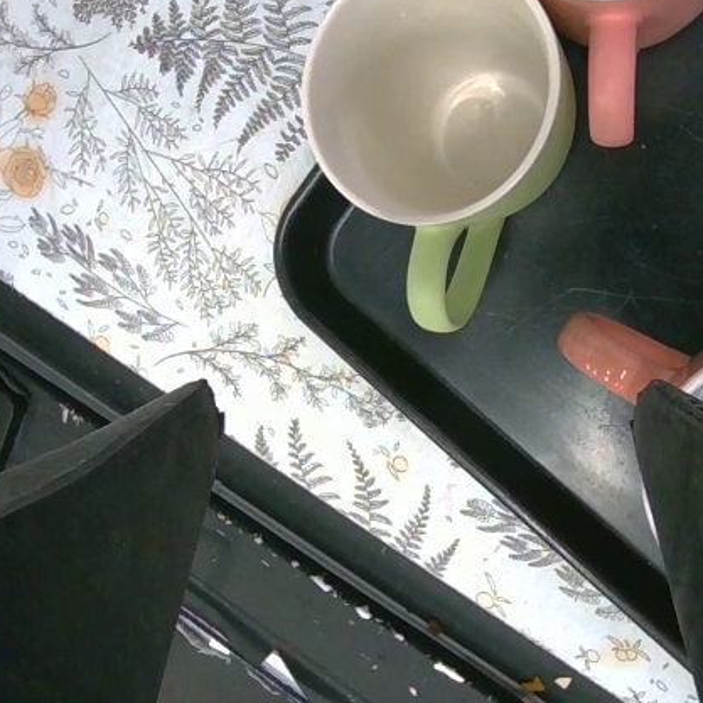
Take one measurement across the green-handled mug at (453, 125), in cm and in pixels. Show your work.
Actual size ≈ 7.7 cm
Opposite edges: (343, 193), (562, 58)
Size in the image = √((562 - 343)² + (193 - 58)²) = 257 px
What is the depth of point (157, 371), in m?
0.377
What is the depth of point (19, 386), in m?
0.401
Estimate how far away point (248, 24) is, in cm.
34.6
